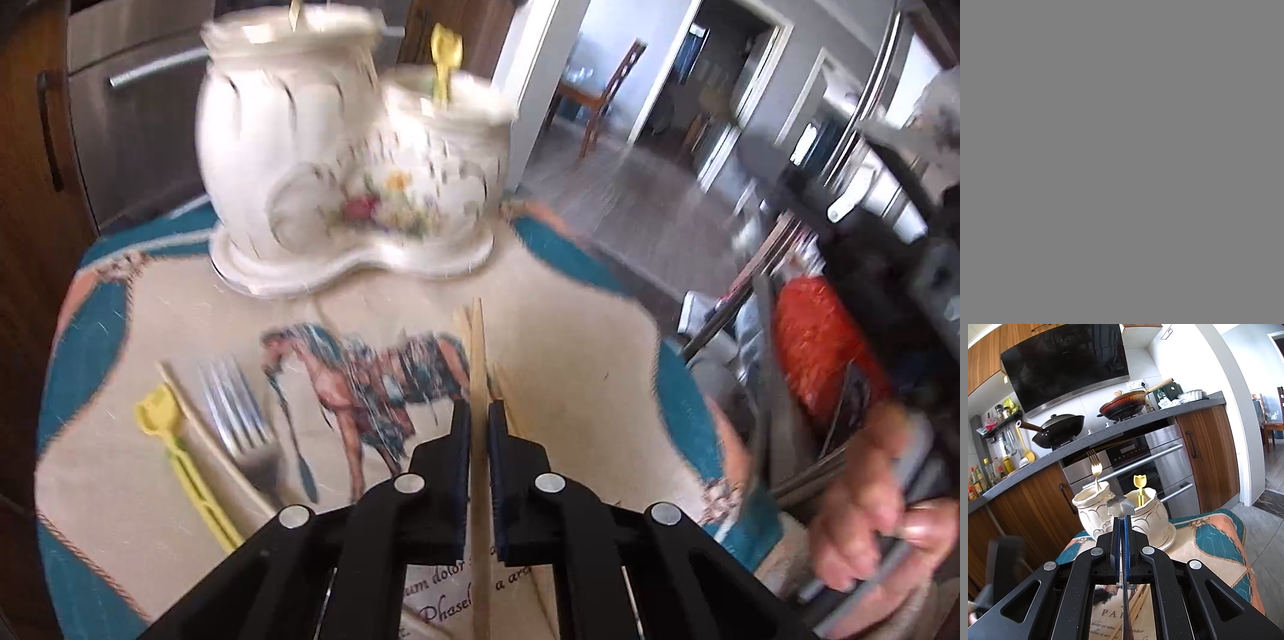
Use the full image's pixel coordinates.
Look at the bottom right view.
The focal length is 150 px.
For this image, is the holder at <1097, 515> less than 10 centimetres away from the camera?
No.
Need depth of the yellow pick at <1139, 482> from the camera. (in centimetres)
29.0
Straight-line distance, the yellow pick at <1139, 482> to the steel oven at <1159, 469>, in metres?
0.445
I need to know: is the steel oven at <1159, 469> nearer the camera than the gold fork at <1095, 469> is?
No.
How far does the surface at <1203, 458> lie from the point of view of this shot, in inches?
30.1
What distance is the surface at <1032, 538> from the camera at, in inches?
24.2
